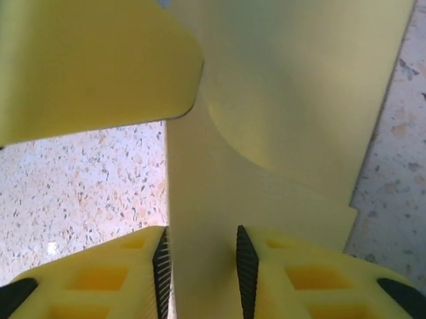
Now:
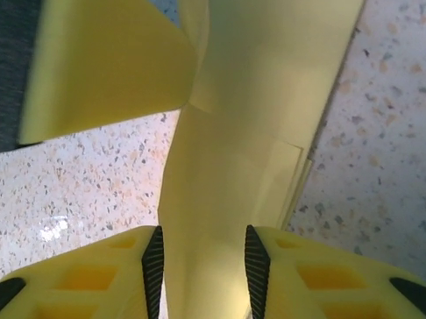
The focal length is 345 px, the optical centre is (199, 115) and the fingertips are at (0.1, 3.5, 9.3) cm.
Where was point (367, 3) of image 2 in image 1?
[425, 44]
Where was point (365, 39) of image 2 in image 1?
[424, 82]
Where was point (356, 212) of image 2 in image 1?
[413, 268]
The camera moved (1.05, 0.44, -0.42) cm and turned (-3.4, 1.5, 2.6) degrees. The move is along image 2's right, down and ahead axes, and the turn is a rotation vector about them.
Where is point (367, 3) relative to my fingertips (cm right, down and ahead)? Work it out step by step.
In image 1: (425, 44)
Lens distortion: small
With the camera's turn undone = (425, 44) rotated by (3.4, -1.5, -2.6) degrees = (412, 14)
Shift in x = 412 - 367 = 45 px
Pixels from centre = 412 - 199 = 213 px
Depth = (focal length * move right - pixels from centre * move ahead) / shift = (345 * 1.05 - 213 * (-0.42)) / 45 = (362.25 - (-89.46)) / 45 = 451.71 / 45 = 10.0 cm
Right of the camera = (x - centre x) * depth / focal length = (367 - 199) * 10.0 / 345 = 4.9 cm
Down from the camera = (y - centre y) * depth / focal length = (3 - 115) * 10.0 / 345 = -3.2 cm
Offset = (right, down, depth) - fingertips = (4.9, -3.2, 10.0) - (0.1, 3.5, 9.3) = (4.8, -6.7, 0.7) cm
Is that point where the fingertips would close? no
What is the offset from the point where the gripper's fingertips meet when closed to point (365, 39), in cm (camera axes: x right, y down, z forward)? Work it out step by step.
In image 1: (424, 82)
Lens distortion: small
With the camera's turn undone = (424, 82) rotated by (3.4, -1.5, -2.6) degrees = (411, 52)
Shift in x = 411 - 365 = 46 px
Pixels from centre = 411 - 199 = 212 px
Depth = (focal length * move right - pixels from centre * move ahead) / shift = (345 * 1.05 - 212 * (-0.42)) / 46 = (362.25 - (-89.04)) / 46 = 451.29 / 46 = 9.8 cm
Right of the camera = (x - centre x) * depth / focal length = (365 - 199) * 9.8 / 345 = 4.7 cm
Down from the camera = (y - centre y) * depth / focal length = (39 - 115) * 9.8 / 345 = -2.2 cm
Offset = (right, down, depth) - fingertips = (4.7, -2.2, 9.8) - (0.1, 3.5, 9.3) = (4.6, -5.7, 0.5) cm
Is that point where the fingertips would close? no
